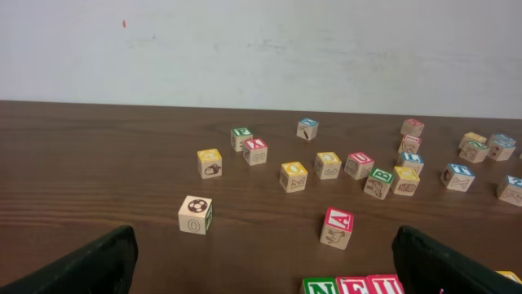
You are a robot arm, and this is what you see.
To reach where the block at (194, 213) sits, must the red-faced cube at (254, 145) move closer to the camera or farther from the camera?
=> closer
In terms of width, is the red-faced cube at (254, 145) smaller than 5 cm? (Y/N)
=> Y
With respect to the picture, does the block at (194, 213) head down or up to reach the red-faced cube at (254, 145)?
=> up
